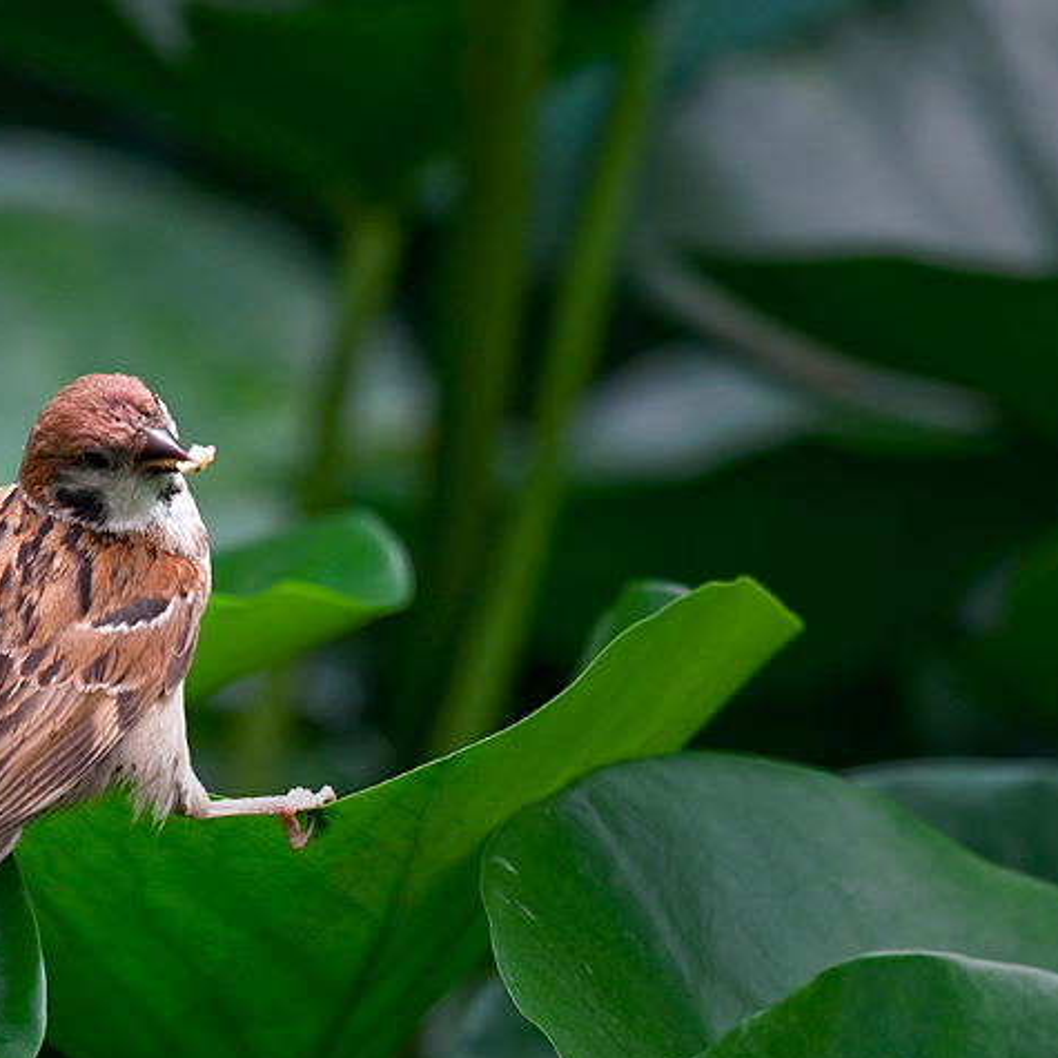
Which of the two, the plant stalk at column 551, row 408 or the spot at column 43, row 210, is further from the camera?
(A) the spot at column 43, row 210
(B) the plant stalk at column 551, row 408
(A)
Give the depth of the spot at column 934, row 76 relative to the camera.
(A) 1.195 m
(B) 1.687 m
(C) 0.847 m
(C)
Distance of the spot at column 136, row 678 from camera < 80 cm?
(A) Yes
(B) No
(A)
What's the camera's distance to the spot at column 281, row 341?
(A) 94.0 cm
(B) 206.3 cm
(A)
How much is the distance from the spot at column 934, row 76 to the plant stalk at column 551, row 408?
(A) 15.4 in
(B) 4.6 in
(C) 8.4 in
(C)
